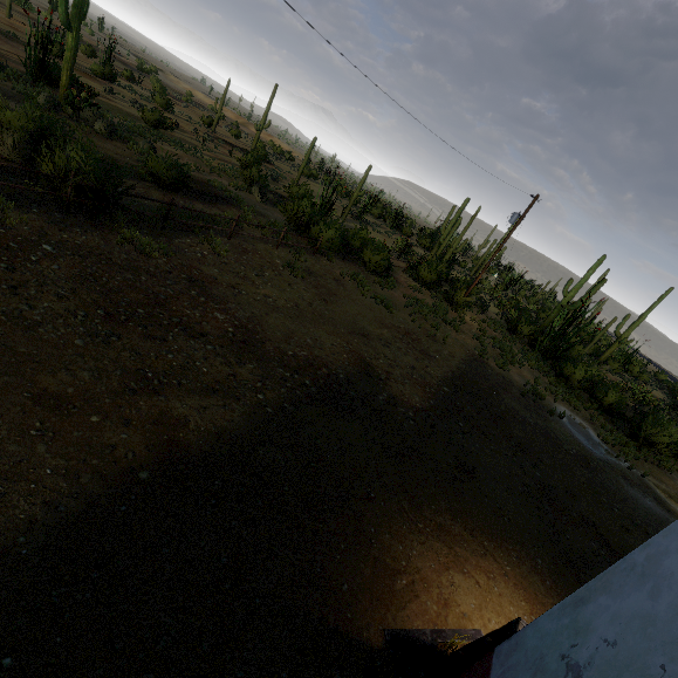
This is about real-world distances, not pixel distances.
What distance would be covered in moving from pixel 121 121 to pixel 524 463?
106 ft

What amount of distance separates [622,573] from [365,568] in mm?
2852

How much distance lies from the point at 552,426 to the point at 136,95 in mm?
57900

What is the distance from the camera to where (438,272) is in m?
24.1

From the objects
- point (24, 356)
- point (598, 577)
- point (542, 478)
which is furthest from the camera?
point (542, 478)

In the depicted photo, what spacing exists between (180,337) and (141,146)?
63.5 feet

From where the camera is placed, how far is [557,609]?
128 inches

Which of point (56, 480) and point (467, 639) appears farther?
point (467, 639)

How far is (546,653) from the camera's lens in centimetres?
300

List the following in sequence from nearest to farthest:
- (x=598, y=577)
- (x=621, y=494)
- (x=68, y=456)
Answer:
(x=598, y=577) < (x=68, y=456) < (x=621, y=494)

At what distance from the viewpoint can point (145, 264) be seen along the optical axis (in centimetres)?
904

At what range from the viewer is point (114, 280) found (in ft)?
25.4

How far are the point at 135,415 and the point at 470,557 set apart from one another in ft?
17.8

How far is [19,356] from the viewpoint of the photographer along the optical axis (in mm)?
4898

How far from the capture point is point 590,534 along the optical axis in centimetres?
880

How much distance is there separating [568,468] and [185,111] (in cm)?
7482

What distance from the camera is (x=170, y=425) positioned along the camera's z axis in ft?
16.6

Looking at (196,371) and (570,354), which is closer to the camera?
(196,371)

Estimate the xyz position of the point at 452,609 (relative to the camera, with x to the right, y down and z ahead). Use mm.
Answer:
(1495, 3556, 4867)

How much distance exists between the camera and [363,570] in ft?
15.4

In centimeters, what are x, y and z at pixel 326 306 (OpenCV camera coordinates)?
(-44, -113, 1291)

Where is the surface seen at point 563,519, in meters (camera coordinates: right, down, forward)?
(5.25, 4.21, 8.68)

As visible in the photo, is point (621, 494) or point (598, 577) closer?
point (598, 577)
